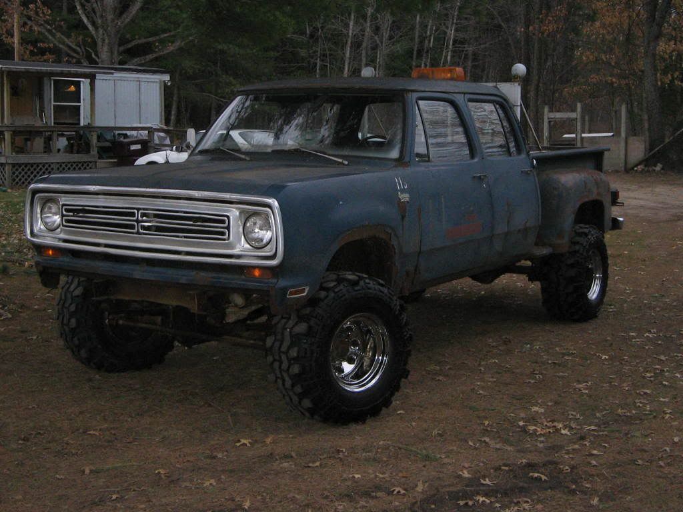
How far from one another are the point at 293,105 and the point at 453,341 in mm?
2447

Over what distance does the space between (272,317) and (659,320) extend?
450cm

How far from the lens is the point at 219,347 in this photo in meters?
7.59

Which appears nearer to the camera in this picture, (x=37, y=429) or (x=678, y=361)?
(x=37, y=429)

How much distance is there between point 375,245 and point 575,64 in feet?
159

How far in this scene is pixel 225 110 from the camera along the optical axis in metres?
7.12

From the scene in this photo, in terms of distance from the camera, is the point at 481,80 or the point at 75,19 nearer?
the point at 75,19

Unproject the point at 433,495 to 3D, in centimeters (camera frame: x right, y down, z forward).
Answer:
(42, 110, 450)

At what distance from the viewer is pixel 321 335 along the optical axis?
211 inches

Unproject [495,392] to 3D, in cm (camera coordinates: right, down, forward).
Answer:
(101, 89, 638)

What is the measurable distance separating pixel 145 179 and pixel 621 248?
9358 millimetres

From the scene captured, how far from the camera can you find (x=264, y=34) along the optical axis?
1520 cm

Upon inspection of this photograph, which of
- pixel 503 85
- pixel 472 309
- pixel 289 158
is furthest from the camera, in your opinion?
pixel 503 85

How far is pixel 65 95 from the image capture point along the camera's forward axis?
92.9 feet

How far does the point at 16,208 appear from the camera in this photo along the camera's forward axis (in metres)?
16.2

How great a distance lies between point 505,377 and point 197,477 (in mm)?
2781

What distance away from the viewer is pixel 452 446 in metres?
5.22

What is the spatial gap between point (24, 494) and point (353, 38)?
48.0 m

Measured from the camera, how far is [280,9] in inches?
562

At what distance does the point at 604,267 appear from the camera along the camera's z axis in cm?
877

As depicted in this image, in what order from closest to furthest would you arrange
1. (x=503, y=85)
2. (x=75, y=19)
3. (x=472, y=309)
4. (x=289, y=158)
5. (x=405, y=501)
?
(x=405, y=501)
(x=289, y=158)
(x=472, y=309)
(x=503, y=85)
(x=75, y=19)

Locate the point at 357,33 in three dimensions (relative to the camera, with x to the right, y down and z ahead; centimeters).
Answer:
(83, -1129, 4950)

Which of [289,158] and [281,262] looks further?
[289,158]
